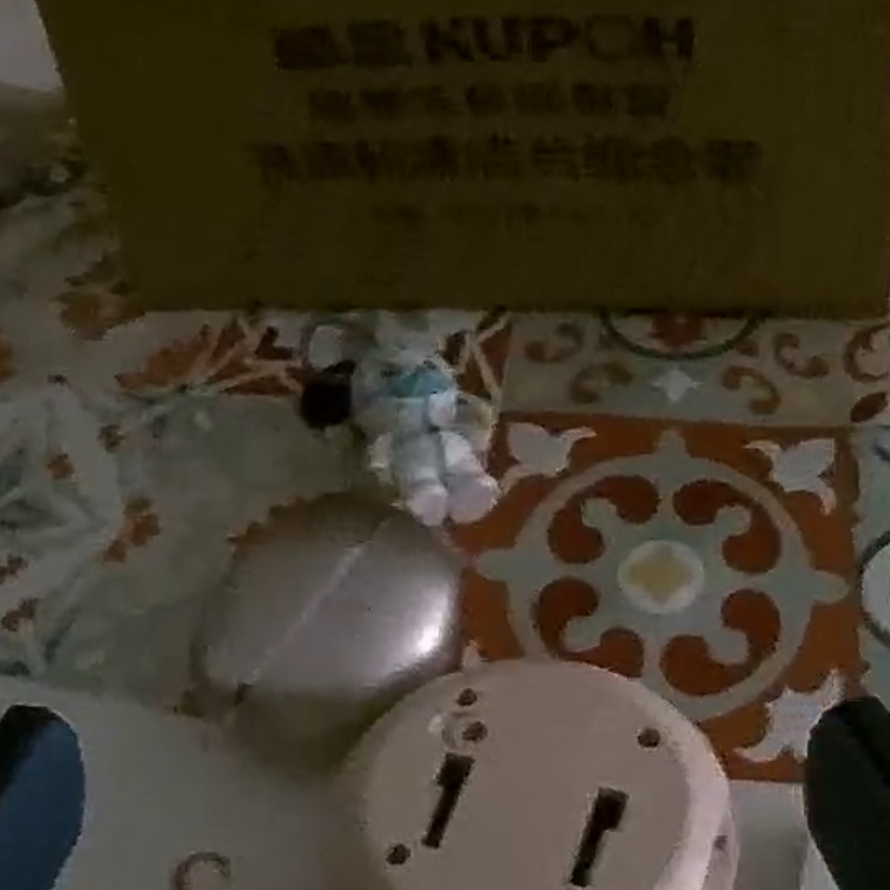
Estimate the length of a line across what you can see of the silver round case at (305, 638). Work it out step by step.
Real span ≈ 6.0 cm
Opposite edges: (209, 716), (436, 533)
Apparent span = √((436 − 209)² + (716 − 533)²) = 292 px
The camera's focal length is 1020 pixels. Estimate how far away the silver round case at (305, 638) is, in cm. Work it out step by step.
Depth = focal length × real span ÷ apparent span = 1020 × 6.0 ÷ 292 = 21.0 cm
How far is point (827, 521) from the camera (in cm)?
23.0
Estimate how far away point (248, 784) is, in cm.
20.4
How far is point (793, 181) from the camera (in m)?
0.24
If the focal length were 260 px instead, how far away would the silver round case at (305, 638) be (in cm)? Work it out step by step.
Depth = focal length × real span ÷ apparent span = 260 × 6.0 ÷ 292 = 5.3 cm
